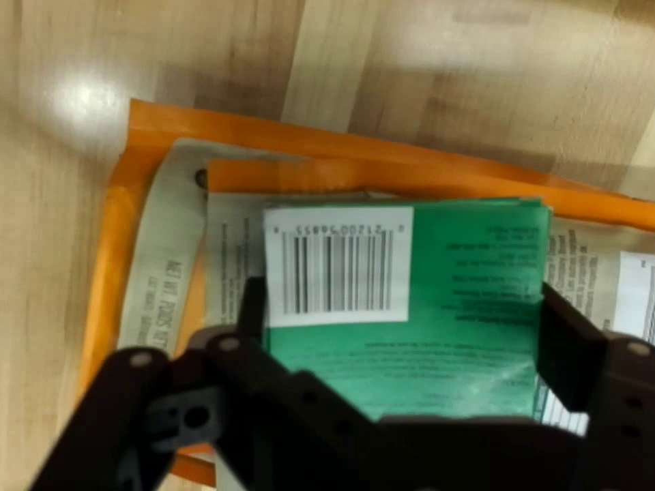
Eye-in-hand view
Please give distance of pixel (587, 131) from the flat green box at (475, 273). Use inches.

3.6 in

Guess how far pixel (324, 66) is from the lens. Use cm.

19.4 cm

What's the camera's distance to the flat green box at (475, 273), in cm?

14.8 cm

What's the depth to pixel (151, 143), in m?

0.179 m

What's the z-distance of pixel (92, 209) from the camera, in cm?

21.6 cm

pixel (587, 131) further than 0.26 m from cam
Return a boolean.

false

